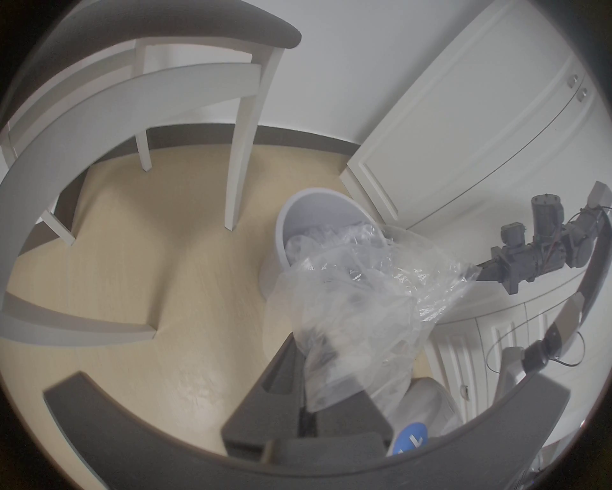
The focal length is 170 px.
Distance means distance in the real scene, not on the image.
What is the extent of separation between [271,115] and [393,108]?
0.465 m

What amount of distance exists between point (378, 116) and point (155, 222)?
3.656 feet

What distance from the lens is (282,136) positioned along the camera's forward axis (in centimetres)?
66.1

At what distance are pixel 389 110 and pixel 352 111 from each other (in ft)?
0.834

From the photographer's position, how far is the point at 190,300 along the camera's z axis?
31.9 centimetres

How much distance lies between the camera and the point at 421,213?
0.496 m

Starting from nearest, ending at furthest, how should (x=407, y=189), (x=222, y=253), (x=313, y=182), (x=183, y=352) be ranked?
1. (x=183, y=352)
2. (x=222, y=253)
3. (x=407, y=189)
4. (x=313, y=182)

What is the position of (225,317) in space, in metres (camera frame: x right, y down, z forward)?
(-0.187, 0.165, 0.340)

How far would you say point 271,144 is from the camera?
0.675 m

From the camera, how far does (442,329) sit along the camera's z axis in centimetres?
48.0

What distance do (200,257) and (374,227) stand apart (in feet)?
1.300

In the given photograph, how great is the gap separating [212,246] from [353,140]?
0.943 meters

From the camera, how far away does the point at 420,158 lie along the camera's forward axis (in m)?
0.444

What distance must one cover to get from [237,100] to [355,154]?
51.6 cm

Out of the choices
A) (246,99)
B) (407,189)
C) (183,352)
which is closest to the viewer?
(246,99)

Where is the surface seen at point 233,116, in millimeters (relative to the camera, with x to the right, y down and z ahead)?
(-268, -480, 483)

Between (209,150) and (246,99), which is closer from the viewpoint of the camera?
(246,99)

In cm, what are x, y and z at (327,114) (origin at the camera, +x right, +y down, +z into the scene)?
(9.8, -60.8, 63.1)

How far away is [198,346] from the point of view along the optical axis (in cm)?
28.6

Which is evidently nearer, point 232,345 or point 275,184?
point 232,345

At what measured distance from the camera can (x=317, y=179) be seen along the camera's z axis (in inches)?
27.88

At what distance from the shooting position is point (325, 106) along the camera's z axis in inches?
23.08

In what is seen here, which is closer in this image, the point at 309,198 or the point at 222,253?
the point at 309,198
